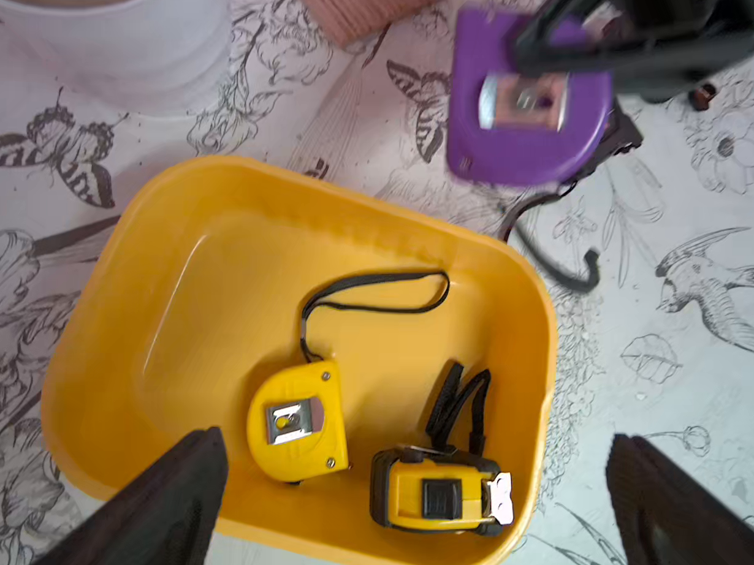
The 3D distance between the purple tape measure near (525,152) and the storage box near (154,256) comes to 22cm.
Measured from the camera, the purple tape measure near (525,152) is 17cm away.
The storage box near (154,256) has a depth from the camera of 24cm.
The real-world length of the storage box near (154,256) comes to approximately 24cm.
